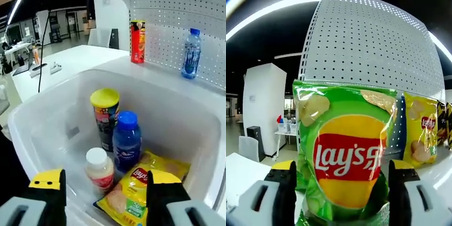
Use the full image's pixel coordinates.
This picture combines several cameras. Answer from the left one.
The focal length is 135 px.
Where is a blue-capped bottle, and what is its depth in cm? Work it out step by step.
Pixel: (127, 140)
Endpoints: (112, 142), (141, 142)
Size in pixels = 141 - 112 = 29 px
Physical size ≈ 6.4 cm
Depth = focal length * physical size / size in pixels = 135 * 6.4 / 29 = 29.8 cm
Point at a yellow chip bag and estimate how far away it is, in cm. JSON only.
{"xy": [134, 198], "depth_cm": 20.9}
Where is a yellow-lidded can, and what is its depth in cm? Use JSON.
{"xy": [105, 115], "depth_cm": 32.0}
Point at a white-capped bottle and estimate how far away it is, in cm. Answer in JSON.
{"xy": [100, 170], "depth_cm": 23.2}
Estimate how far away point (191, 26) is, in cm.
41.7
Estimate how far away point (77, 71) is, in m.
1.022
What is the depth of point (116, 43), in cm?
295.1
